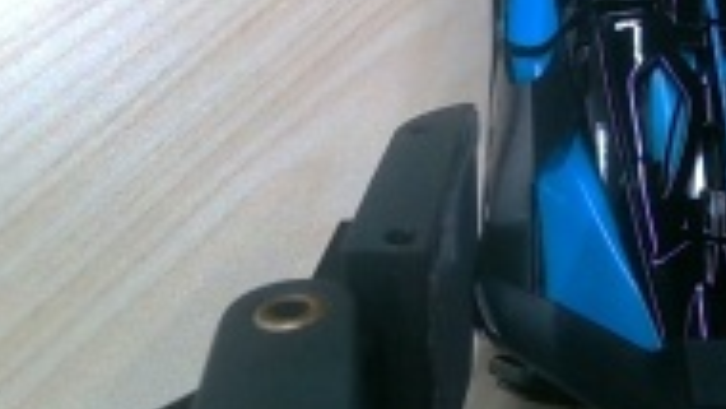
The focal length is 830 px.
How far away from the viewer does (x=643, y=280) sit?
85 mm

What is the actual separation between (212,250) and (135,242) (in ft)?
0.041

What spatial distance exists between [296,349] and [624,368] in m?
0.032

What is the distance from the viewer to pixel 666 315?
0.273 ft

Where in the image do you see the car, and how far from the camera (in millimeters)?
[670,105], 94 millimeters

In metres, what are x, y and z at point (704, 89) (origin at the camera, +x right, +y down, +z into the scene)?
(0.041, -0.014, 0.094)

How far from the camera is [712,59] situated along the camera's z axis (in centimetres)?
9.6

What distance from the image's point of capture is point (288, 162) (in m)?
0.151

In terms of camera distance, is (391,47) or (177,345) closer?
(177,345)

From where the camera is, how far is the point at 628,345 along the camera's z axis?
8.1 centimetres

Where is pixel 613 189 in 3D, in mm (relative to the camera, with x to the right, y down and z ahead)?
(28, -2, 91)

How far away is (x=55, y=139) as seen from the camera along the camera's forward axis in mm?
158

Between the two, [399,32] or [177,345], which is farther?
[399,32]

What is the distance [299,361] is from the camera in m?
0.067

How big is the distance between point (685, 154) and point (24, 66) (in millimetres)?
126

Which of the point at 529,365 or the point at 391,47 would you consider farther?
the point at 391,47

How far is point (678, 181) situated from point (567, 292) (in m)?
0.020

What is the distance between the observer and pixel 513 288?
8.5cm
